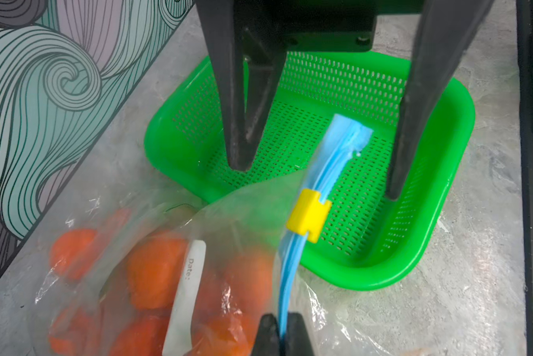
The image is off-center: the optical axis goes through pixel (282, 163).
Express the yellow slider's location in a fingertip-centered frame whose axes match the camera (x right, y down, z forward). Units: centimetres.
(0.9, -3.8, -1.4)

